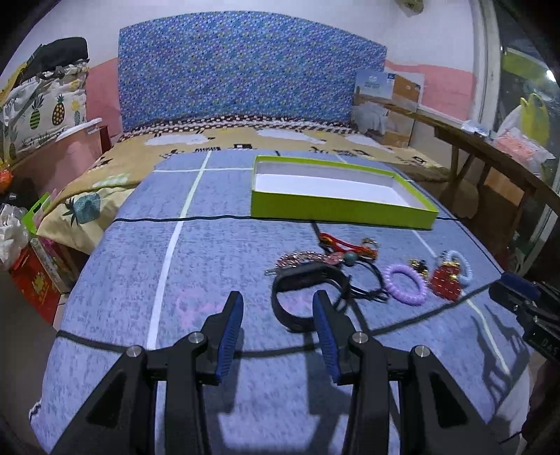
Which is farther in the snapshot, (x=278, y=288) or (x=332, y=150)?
(x=332, y=150)

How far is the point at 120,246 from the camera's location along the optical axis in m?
0.188

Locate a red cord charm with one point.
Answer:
[345, 245]

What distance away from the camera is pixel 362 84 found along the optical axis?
3.801ft

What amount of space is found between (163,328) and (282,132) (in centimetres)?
113.5

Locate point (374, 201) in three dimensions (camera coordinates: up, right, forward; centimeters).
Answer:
(6.6, 16.1, 32.7)

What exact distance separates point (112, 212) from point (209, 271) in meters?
0.486

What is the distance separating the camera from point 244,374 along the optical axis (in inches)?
4.53

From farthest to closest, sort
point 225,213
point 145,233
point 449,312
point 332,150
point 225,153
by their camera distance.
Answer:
point 332,150 → point 225,153 → point 225,213 → point 145,233 → point 449,312

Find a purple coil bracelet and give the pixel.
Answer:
(406, 285)

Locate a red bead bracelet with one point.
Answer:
[446,285]

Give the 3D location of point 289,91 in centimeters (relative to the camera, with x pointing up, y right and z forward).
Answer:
(103.3, 8.9, 123.3)

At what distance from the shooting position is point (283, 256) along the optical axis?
0.680ft

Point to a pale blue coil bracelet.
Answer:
(464, 268)

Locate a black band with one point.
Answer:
(298, 285)

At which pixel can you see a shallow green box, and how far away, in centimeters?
(336, 210), 25.2 centimeters

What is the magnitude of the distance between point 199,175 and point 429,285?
379 millimetres

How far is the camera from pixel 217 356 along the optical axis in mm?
69

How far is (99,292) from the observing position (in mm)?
139

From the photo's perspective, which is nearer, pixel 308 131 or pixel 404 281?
pixel 404 281

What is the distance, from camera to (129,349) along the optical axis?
63 mm

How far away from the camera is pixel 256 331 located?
14.1 cm

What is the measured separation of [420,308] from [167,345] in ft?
0.708
